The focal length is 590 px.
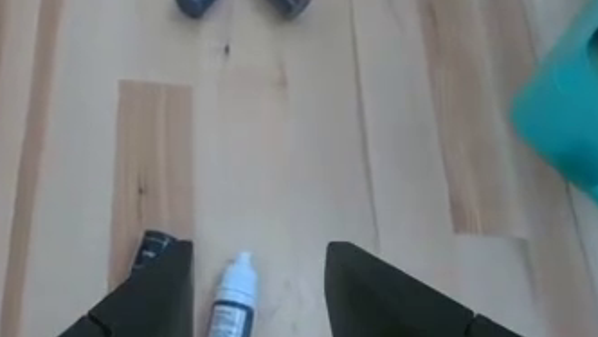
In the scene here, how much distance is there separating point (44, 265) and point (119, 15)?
139 millimetres

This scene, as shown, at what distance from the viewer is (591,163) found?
343 mm

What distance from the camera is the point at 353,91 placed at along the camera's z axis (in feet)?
1.099

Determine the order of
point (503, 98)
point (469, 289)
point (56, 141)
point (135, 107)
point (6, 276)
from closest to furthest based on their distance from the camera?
point (6, 276)
point (56, 141)
point (135, 107)
point (469, 289)
point (503, 98)

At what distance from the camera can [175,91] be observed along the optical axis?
298 mm

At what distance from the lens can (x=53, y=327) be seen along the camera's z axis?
0.781ft

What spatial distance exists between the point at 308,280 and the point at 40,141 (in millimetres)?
145

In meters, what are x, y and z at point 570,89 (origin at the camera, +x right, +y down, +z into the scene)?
(0.134, -0.040, 0.317)

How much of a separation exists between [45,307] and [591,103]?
0.915 ft

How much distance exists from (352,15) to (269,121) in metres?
0.092

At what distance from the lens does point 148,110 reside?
0.289 metres

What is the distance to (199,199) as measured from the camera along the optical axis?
28.1 cm

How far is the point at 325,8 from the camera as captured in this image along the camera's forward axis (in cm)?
35.0

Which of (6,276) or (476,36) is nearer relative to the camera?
(6,276)

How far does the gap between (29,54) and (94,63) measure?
3.3cm

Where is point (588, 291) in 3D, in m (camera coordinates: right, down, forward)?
(0.151, 0.065, 0.338)

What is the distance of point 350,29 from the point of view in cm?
35.1

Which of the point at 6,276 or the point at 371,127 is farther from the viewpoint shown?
the point at 371,127

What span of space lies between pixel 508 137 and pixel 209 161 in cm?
17.8

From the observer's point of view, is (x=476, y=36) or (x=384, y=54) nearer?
(x=384, y=54)

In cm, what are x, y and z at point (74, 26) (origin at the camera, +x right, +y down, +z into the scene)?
(-11.7, -7.5, 29.1)

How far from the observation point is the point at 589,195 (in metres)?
0.362

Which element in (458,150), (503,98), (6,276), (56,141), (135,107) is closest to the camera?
(6,276)
